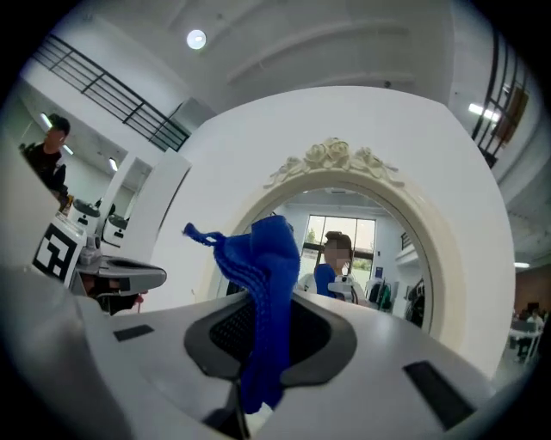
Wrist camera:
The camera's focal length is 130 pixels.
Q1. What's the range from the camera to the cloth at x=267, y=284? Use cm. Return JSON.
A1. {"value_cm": 8}

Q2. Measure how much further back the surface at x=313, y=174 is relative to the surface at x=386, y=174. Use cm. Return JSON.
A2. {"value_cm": 9}

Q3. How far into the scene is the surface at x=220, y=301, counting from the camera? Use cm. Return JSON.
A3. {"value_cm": 8}

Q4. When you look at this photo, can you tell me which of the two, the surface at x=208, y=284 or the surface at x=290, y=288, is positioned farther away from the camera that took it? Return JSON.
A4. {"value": "surface at x=208, y=284"}

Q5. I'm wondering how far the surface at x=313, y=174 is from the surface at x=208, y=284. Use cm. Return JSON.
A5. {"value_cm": 37}

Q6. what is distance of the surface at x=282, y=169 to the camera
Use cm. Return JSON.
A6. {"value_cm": 30}

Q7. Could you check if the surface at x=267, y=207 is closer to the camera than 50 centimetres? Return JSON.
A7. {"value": true}

